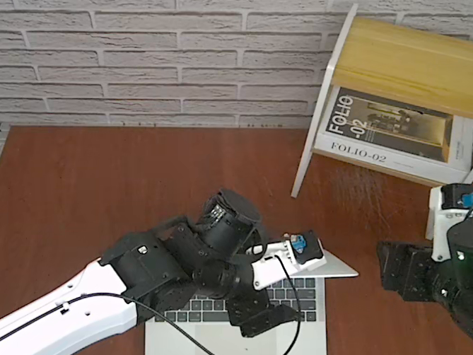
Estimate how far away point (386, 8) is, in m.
1.022
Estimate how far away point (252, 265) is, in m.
0.625
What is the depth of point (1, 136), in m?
1.238
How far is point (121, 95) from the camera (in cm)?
119.8
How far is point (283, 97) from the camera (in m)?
1.194
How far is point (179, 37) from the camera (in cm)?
107.3
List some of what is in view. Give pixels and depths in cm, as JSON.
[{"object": "Folio 02 book", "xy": [363, 124], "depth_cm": 96.2}]
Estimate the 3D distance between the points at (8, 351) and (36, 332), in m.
0.027
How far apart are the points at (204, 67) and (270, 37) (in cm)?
15.8
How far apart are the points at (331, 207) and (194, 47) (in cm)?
45.1
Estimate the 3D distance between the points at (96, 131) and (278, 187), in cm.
45.6
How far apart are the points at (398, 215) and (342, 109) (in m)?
0.272
